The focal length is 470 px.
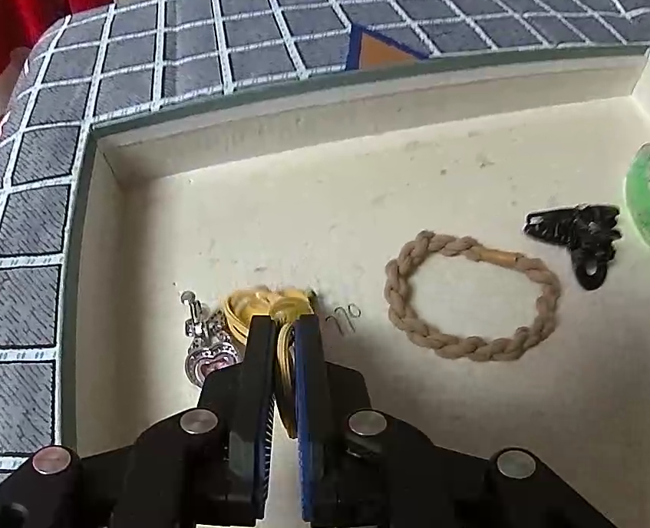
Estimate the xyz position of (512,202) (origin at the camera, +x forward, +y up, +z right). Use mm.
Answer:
(181, 23, 77)

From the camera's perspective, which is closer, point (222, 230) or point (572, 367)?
point (572, 367)

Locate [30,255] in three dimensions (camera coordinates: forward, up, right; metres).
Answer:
(0.173, 0.000, -0.124)

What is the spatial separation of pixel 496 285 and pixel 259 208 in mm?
94

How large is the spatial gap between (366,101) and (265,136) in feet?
0.145

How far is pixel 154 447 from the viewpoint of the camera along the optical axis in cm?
7.2

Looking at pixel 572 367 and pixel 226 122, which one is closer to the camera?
pixel 572 367

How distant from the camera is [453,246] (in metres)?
0.165

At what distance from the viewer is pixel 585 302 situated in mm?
155

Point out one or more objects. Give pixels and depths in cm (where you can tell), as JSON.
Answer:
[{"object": "tan braided bracelet", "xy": [475, 298]}, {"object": "black clip", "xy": [579, 232], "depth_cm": 15.3}, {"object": "checked cloth", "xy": [206, 29], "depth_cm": 26.8}, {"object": "tray", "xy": [437, 83], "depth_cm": 18.9}, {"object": "small silver charm", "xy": [206, 344], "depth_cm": 14.7}]

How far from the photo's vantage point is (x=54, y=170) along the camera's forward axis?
19.8 cm

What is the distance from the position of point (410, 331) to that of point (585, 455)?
0.074 metres

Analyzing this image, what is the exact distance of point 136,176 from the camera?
7.27 inches

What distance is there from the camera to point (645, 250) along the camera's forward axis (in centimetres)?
16.6

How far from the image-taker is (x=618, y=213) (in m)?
0.160

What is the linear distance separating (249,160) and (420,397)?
119mm

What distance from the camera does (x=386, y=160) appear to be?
19.5 centimetres

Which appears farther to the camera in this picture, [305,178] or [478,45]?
[478,45]
